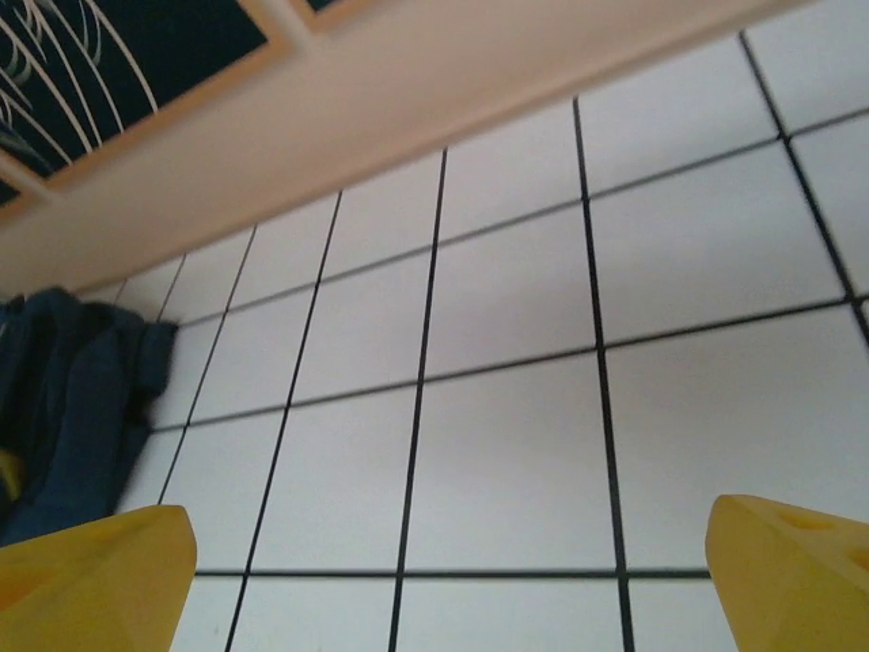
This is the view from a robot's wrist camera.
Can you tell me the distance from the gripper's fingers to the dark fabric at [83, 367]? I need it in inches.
15.8
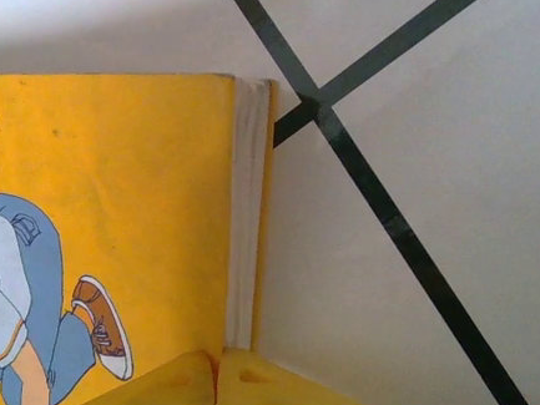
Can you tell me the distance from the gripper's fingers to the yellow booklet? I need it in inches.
1.9
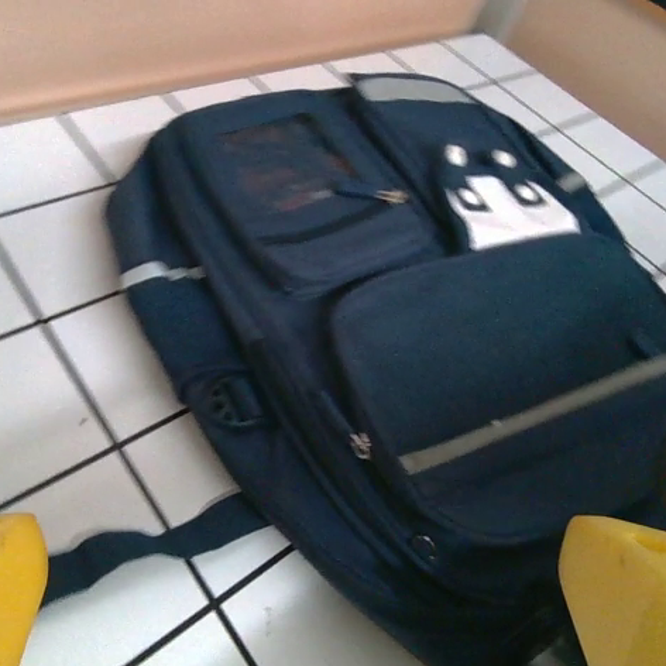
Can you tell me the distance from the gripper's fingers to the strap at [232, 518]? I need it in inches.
8.5
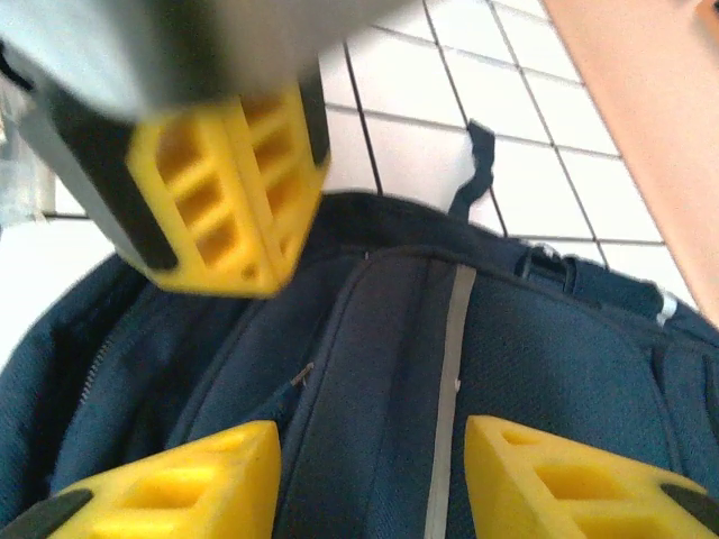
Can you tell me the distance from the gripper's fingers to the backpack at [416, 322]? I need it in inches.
3.5
